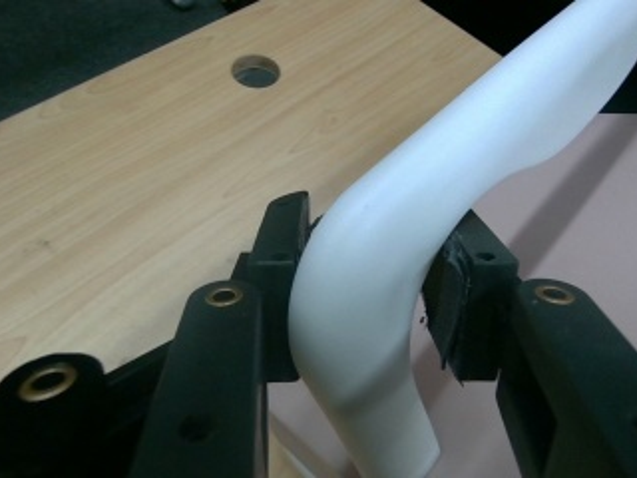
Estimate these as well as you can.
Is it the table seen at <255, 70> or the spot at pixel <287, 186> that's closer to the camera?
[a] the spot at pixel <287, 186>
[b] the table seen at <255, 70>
a
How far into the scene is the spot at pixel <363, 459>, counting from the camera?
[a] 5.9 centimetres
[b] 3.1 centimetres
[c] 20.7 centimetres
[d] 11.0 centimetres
d
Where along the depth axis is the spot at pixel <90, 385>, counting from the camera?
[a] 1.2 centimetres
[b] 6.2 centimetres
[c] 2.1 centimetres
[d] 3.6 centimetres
b
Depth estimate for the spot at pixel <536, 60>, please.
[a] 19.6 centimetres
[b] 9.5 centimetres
b
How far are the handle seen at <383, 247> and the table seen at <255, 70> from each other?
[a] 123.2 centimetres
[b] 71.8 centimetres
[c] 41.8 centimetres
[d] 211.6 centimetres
c
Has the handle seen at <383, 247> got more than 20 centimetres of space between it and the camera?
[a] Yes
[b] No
b
